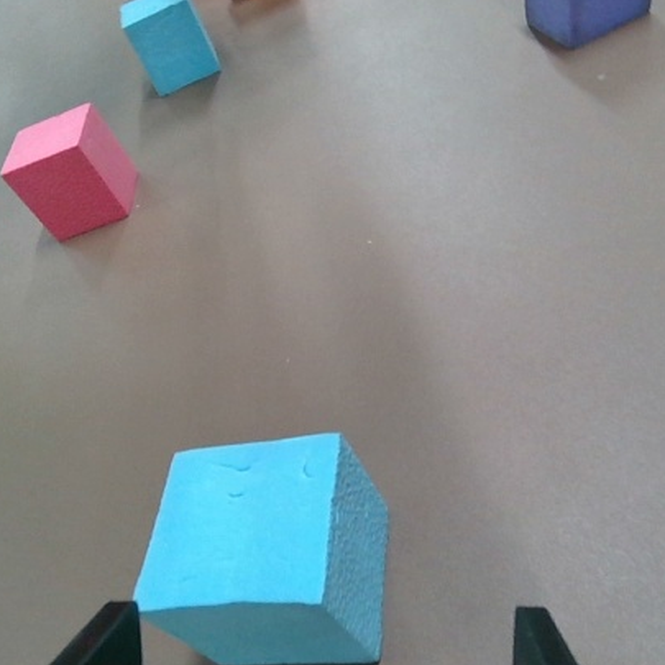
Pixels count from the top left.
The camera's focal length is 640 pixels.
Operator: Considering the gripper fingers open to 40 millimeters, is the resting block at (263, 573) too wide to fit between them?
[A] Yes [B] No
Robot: [A] Yes
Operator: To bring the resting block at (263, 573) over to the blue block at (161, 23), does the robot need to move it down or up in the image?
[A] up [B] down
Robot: [A] up
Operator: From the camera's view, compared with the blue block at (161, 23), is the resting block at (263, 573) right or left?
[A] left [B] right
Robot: [B] right
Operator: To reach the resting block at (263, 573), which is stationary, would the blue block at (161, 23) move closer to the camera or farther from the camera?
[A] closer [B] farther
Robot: [A] closer
